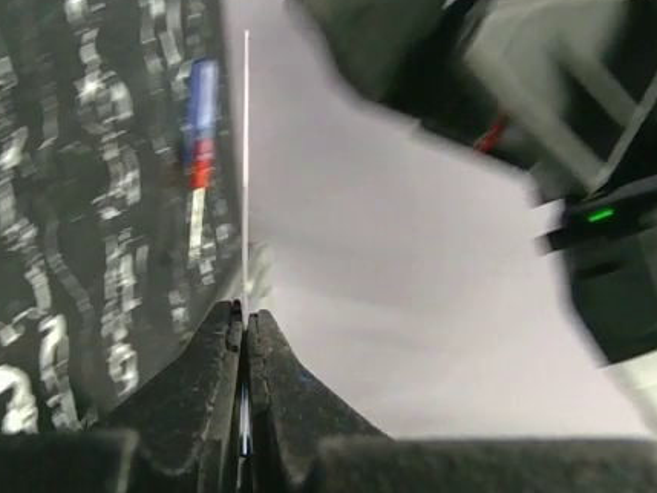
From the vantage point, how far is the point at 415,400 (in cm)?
80.2

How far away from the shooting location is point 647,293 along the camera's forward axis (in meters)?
0.316

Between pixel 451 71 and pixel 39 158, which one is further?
pixel 39 158

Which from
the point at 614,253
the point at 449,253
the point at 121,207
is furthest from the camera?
the point at 449,253

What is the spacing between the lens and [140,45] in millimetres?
418

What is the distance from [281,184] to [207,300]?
165 millimetres

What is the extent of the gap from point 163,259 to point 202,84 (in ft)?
0.479

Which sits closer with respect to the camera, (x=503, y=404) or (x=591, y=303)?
(x=591, y=303)

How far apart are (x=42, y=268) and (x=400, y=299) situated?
0.471 meters

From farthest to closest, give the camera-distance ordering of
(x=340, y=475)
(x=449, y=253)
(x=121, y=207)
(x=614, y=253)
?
(x=449, y=253) → (x=121, y=207) → (x=614, y=253) → (x=340, y=475)

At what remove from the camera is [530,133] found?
19.3 centimetres

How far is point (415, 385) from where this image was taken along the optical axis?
79.0 cm

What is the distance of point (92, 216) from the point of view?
14.62 inches

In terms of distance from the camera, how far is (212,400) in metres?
0.090

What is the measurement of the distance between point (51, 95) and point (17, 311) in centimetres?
11.1

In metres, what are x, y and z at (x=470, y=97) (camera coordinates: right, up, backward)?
(0.051, 0.054, -0.246)

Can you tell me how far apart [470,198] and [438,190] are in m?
0.032

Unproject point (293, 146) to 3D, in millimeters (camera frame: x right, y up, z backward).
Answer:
(-37, 100, -664)

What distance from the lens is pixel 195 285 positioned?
0.545 m

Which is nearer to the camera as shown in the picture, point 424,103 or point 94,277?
point 424,103

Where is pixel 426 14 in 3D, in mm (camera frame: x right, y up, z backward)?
(35, 84, -243)

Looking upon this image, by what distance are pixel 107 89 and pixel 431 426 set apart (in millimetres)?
591

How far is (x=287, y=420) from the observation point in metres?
0.083
